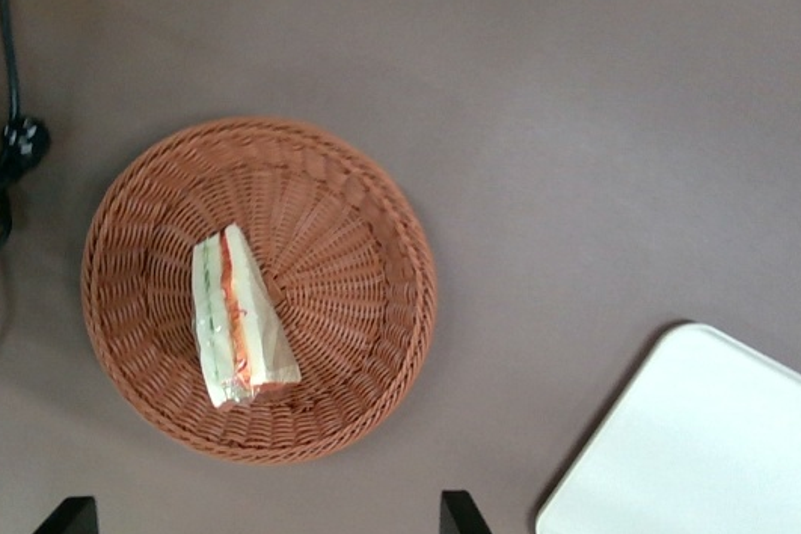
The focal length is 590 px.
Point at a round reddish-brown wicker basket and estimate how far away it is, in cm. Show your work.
Position in the image: (356, 181)
Edges: (80, 291), (436, 291)
Size in pixels = 436 - 80 = 356 px
True size ≈ 29.1 cm
Distance from the camera = focal length · true size / size in pixels = 590 · 29.1 / 356 = 48.2 cm
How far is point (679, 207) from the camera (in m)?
0.50
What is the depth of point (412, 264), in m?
0.47
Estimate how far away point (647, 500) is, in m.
0.57
